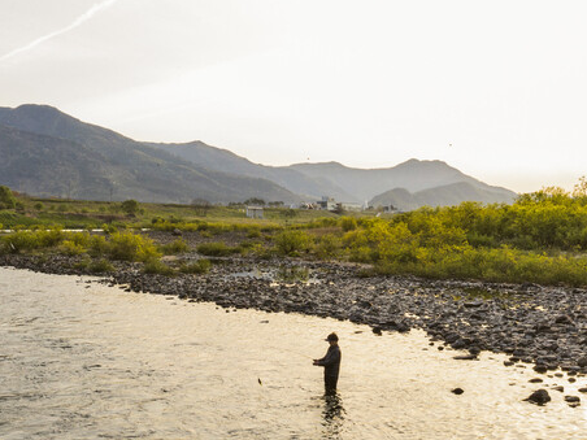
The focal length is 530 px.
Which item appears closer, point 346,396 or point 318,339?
point 346,396

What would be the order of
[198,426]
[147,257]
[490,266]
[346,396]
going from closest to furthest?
[198,426] < [346,396] < [490,266] < [147,257]

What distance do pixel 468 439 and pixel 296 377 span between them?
5.41 meters

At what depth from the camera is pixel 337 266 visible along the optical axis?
44.0 meters

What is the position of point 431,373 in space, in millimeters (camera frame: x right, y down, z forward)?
(4099, 4671, 16787)

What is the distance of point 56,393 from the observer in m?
13.8

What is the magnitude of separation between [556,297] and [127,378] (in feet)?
74.3

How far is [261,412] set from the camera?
43.7 ft

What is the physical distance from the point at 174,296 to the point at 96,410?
1717cm

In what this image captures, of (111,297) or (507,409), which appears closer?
(507,409)

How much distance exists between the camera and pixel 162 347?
19061 millimetres

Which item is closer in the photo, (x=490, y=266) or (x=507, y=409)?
(x=507, y=409)

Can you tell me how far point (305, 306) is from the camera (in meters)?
26.7

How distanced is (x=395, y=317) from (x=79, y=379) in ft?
46.2

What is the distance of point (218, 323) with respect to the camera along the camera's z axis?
23.2 metres

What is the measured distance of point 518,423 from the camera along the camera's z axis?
13093mm

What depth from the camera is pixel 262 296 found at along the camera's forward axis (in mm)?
29441

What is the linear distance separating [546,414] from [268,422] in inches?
265

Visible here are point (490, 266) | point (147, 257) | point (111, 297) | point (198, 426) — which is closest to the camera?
point (198, 426)

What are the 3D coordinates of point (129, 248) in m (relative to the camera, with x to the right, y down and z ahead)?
(-14.95, 2.63, 46.33)

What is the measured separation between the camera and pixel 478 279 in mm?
36557

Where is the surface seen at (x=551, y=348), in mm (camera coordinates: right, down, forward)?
(8572, 4360, 19192)

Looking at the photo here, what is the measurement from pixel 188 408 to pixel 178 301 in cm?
1534
